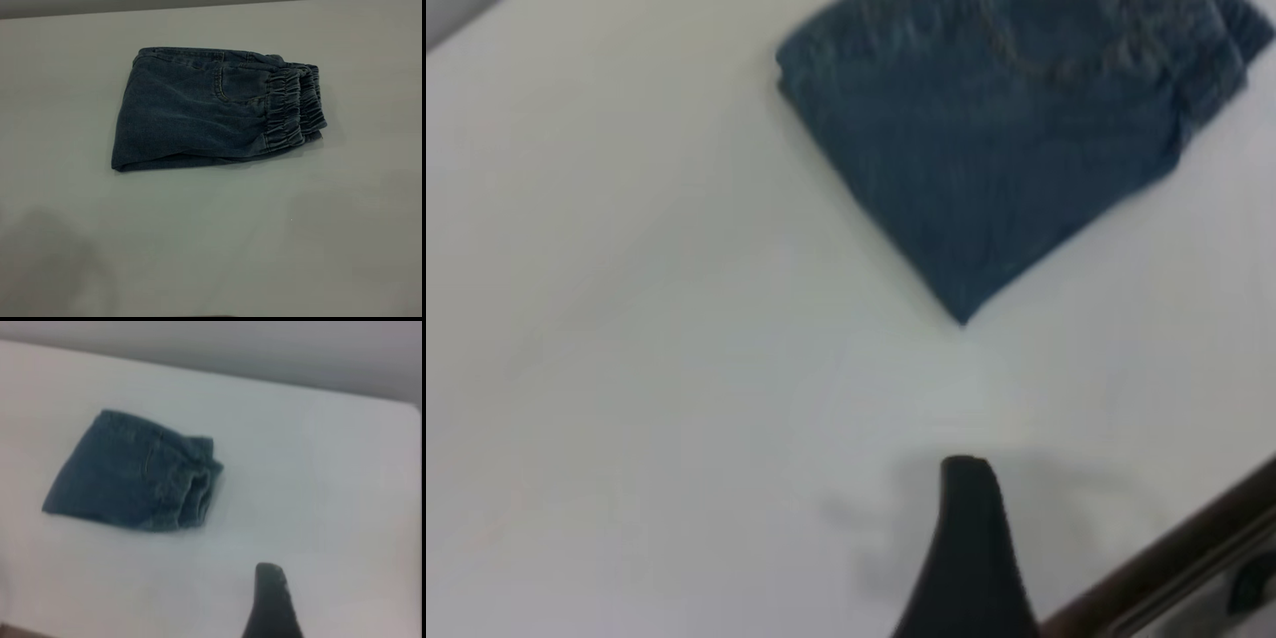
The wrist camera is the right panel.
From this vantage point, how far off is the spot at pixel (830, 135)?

52.0 centimeters.

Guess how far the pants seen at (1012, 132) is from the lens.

50.0 centimeters.

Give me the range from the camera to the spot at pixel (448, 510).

49.3 centimeters.

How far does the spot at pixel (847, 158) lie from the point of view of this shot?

51.5 centimeters.

